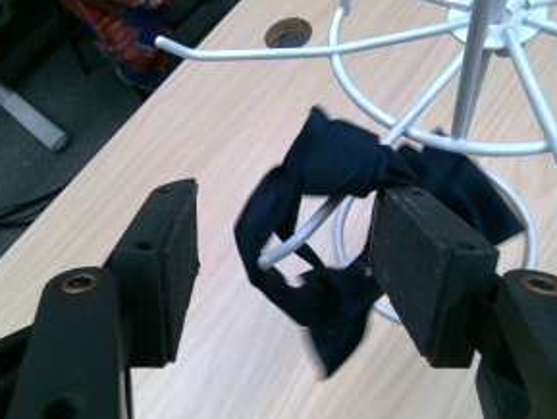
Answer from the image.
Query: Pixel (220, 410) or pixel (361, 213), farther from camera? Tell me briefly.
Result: The more distant is pixel (361, 213).
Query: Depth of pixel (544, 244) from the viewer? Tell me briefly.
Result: 29.8cm from the camera.
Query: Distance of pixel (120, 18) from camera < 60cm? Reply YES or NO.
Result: NO
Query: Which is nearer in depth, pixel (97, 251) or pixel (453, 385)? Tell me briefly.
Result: Pixel (453, 385) is the nearer one.
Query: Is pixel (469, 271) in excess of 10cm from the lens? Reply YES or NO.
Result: NO
